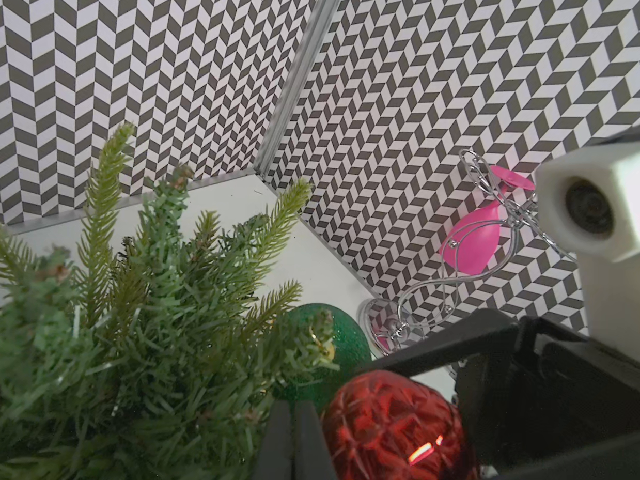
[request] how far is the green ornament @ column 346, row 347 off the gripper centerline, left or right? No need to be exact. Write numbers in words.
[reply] Four centimetres right.
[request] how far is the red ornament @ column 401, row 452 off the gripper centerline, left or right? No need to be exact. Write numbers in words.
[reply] Four centimetres right.
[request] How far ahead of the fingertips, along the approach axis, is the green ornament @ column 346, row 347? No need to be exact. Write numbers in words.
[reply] Six centimetres.
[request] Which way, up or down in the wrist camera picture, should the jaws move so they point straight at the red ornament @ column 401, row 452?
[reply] Down.
